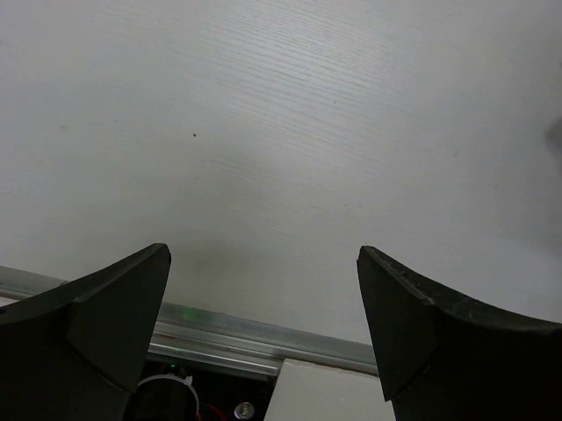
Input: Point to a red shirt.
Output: I can't spot any red shirt.
